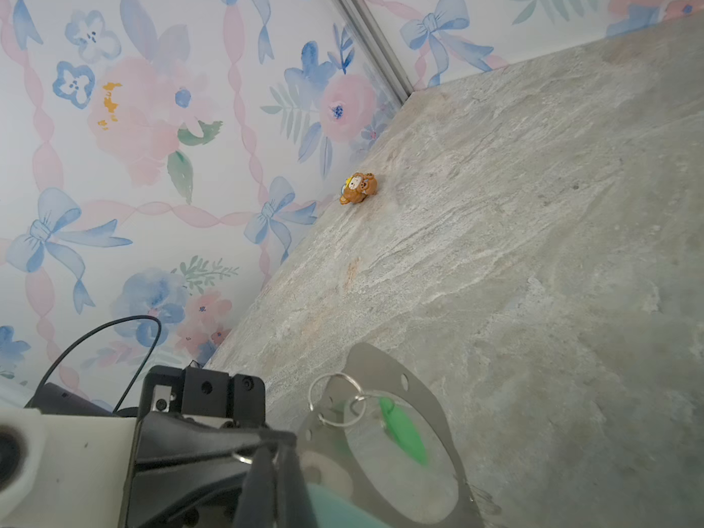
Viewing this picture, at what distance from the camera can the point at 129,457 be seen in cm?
15.3

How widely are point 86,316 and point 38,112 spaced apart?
332 mm

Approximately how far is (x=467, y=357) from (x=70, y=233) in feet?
2.06

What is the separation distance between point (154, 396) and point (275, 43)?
67.7 cm

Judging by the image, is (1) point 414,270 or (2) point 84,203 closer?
(1) point 414,270

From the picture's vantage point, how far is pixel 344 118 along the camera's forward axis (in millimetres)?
777

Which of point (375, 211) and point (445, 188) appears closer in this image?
point (445, 188)

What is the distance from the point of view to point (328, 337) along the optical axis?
1.614 feet

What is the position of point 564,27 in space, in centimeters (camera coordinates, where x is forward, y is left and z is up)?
(57.4, -29.1, 31.3)

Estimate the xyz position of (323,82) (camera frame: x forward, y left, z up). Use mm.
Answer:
(732, 67, 356)

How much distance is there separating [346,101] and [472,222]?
0.45m

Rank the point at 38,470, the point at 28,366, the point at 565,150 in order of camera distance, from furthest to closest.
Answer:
1. the point at 28,366
2. the point at 565,150
3. the point at 38,470

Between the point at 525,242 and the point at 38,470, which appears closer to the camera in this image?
the point at 38,470

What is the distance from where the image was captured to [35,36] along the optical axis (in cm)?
44.0

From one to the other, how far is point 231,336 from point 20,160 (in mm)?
454

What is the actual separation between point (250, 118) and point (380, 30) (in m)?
0.32

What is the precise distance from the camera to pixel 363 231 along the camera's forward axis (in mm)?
598

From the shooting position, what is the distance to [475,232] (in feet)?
1.49

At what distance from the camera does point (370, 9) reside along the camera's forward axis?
2.359ft

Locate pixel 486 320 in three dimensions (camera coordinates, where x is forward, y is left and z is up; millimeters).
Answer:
(376, -128, -54)

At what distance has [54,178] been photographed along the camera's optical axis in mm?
481

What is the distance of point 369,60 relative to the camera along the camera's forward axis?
78.5 centimetres

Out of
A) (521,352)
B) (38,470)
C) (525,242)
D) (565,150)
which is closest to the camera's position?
(38,470)
